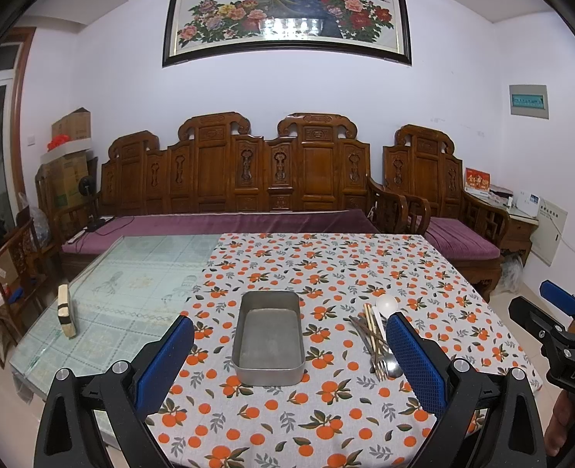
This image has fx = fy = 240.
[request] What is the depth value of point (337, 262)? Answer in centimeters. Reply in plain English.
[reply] The z-distance from the camera to point (337, 262) is 72.8 centimeters.
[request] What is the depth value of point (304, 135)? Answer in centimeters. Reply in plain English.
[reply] The z-distance from the camera to point (304, 135) is 146.5 centimeters.
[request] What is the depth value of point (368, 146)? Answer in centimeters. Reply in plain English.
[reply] The z-distance from the camera to point (368, 146) is 146.5 centimeters.
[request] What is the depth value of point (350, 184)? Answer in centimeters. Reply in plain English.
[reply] The z-distance from the camera to point (350, 184) is 150.8 centimeters.
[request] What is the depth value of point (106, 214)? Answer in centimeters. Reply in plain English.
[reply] The z-distance from the camera to point (106, 214) is 156.2 centimeters.
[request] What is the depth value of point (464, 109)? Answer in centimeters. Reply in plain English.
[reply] The z-distance from the camera to point (464, 109) is 131.0 centimeters.
